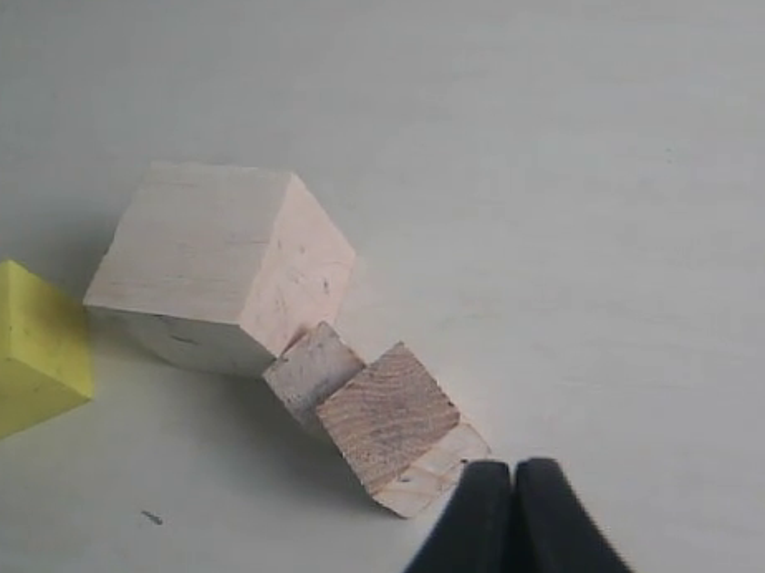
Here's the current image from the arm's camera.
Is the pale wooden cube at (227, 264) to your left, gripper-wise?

yes

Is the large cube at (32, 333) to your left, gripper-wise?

yes

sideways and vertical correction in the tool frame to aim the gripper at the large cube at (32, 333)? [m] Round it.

0.23 m left, 0.09 m down

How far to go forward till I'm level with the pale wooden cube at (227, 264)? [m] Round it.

0.24 m

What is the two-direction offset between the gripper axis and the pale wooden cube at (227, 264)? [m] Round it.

0.12 m left, 0.04 m down

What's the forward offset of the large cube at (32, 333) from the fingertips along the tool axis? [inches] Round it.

11 in

